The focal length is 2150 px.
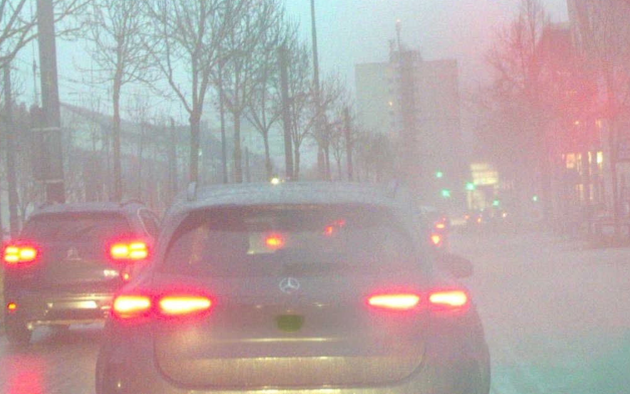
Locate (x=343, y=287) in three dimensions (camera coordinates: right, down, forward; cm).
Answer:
(13, 39, 934)

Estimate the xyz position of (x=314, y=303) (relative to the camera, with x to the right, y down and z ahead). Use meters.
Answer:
(0.00, 0.46, 9.36)

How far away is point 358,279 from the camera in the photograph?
9364mm

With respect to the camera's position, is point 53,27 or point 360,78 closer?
point 360,78

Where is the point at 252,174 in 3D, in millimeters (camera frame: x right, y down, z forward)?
(-274, -99, 9352)

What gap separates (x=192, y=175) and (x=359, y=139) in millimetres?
745

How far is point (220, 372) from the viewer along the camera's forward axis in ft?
30.7

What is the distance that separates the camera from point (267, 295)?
9.36 meters

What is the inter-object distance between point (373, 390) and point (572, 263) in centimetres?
102

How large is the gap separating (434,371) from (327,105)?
4.07 feet

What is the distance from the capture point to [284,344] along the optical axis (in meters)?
9.35

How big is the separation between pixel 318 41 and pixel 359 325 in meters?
1.25

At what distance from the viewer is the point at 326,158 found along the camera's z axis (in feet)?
30.8

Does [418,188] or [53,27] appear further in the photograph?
[53,27]

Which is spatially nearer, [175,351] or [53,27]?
[175,351]

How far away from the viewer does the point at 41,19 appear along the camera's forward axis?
3357cm

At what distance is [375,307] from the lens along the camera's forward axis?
9.37 meters

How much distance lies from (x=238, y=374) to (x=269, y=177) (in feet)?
2.84

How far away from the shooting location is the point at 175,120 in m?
9.37

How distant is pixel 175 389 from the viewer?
9.33 m

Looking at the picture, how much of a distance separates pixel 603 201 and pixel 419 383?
3.68 feet
